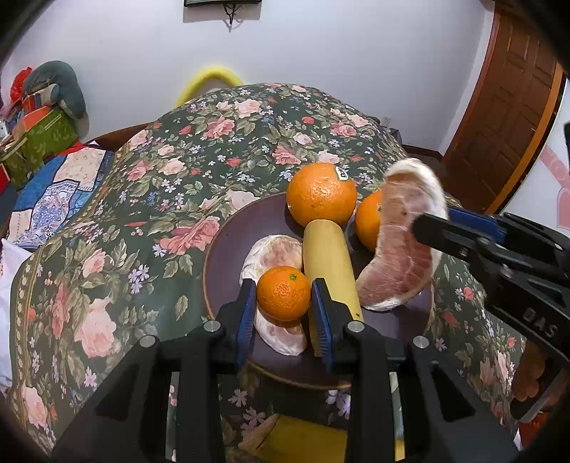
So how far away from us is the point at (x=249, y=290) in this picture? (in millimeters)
107 mm from the camera.
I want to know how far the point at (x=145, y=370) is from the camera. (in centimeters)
4.8 cm, roughly.
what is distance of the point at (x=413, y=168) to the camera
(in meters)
The point at (x=413, y=168) sits about 0.105 m away.
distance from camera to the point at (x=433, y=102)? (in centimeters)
The depth is 132.6 cm.
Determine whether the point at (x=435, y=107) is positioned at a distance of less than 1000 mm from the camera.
No.
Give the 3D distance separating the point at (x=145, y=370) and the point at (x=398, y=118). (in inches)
My estimate is 77.0 in.
